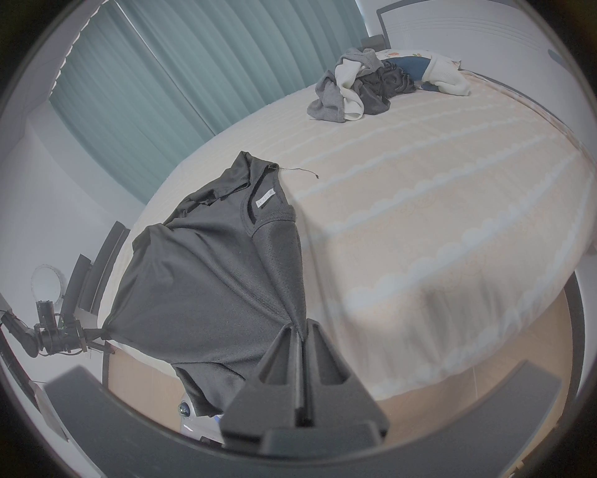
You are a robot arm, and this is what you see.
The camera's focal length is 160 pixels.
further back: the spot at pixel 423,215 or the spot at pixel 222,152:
The spot at pixel 222,152.
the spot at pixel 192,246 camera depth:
21.7 cm.
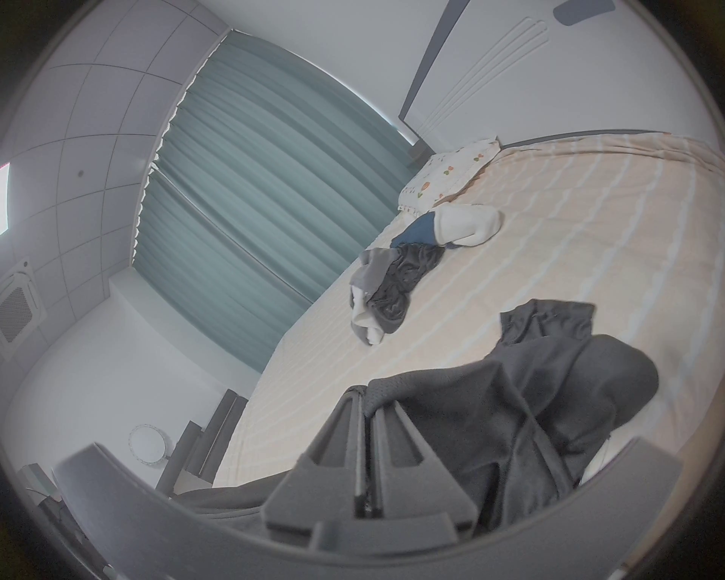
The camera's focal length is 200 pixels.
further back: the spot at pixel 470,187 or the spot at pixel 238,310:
The spot at pixel 238,310.
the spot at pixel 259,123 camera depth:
122.7 cm.
